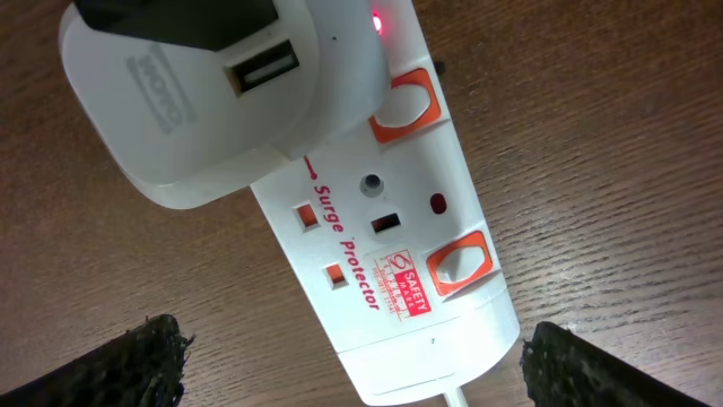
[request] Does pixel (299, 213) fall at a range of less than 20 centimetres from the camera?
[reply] yes
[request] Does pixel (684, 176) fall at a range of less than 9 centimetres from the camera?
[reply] no
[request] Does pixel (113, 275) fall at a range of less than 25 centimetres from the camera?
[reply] yes
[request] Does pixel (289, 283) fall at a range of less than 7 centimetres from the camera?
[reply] no
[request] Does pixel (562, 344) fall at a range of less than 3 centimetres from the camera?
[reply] no
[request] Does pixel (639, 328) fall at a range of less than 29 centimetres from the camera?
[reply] yes
